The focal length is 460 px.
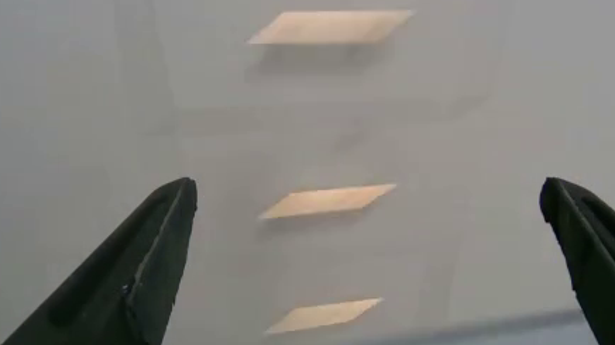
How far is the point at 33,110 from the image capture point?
1.692ft

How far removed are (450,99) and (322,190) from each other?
0.211 metres

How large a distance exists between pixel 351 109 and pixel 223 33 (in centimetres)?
17.8

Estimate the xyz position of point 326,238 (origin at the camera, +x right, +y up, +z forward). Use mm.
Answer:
(29, -99, 682)

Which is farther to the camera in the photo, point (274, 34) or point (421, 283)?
point (421, 283)

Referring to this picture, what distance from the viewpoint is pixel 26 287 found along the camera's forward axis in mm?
629

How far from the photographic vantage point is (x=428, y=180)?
66.5cm

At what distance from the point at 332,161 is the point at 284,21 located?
0.622ft

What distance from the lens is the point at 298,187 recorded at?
62.8cm

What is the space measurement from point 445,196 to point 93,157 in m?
0.479

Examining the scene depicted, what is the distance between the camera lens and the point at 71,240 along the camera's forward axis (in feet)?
1.982

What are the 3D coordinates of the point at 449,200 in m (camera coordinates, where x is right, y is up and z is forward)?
(0.218, -0.044, 0.693)

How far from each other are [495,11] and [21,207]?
0.619 m

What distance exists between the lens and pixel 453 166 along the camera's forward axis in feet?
2.171

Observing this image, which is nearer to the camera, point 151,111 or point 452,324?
point 151,111

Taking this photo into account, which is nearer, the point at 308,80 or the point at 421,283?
the point at 308,80

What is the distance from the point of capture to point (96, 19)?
482 mm

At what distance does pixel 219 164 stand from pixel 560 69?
0.477 m

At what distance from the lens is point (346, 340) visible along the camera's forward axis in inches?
32.03

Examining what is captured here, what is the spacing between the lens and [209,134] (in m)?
0.566

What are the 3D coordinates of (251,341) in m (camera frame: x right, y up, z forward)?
(-0.093, -0.285, 0.766)
